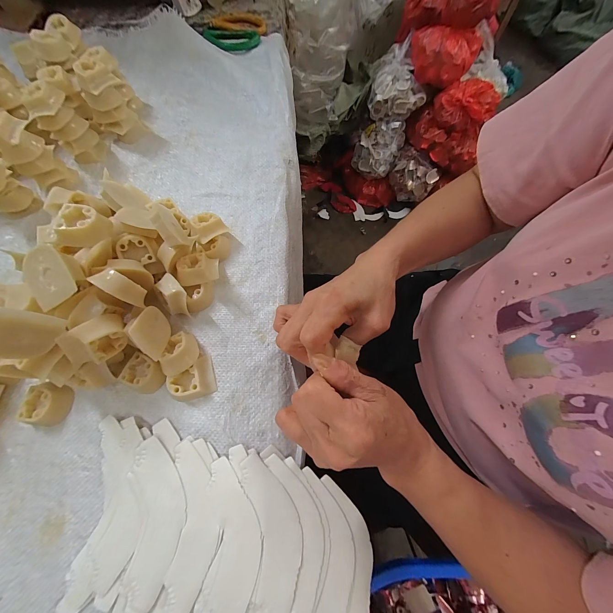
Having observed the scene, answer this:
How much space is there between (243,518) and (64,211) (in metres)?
0.31

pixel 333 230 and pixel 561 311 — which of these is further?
pixel 333 230

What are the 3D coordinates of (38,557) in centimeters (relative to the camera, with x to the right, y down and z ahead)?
(-22.5, 21.1, 21.6)

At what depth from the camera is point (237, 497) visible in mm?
218

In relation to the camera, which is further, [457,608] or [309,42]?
[309,42]

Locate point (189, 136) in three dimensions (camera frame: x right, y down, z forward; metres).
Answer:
(-0.171, -0.247, 0.374)

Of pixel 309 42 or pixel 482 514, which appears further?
pixel 309 42

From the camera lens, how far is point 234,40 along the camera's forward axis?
432 millimetres

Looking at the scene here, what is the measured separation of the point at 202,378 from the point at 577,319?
0.30 metres

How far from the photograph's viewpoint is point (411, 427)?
187 mm

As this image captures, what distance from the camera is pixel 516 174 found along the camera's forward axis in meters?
0.23

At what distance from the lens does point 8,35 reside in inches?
17.96

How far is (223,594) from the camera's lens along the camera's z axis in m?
0.20

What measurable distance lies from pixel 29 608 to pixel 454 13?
1.49m

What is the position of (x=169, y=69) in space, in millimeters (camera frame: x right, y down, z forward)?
(-221, -383, 417)

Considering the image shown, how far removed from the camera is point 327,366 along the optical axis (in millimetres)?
179

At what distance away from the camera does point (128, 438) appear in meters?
0.23

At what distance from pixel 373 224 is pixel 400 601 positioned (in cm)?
115.4

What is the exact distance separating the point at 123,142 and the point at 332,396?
458 mm

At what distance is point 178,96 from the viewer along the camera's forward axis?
1.316ft

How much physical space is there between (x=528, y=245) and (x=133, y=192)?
1.327 ft

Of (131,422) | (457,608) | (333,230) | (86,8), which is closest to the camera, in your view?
(131,422)

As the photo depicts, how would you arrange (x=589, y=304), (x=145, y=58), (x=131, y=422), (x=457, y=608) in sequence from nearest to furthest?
1. (x=589, y=304)
2. (x=131, y=422)
3. (x=457, y=608)
4. (x=145, y=58)
